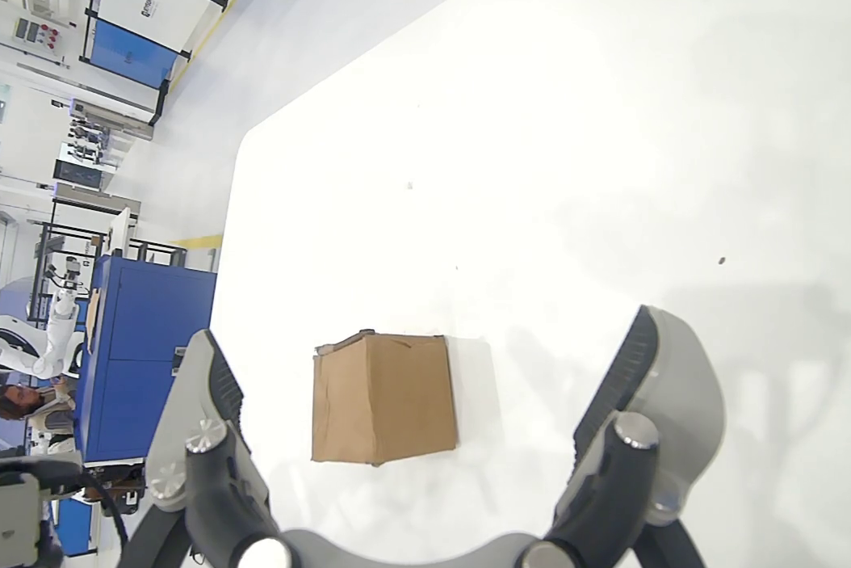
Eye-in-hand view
Question: Would the small brown cardboard carton near <383, 402> go between two walls 20 cm apart? (yes/no)
Answer: Yes

Question: Where along the depth axis is the small brown cardboard carton near <383, 402>, counting from the camera, in centimetres?
Answer: 26.2 cm

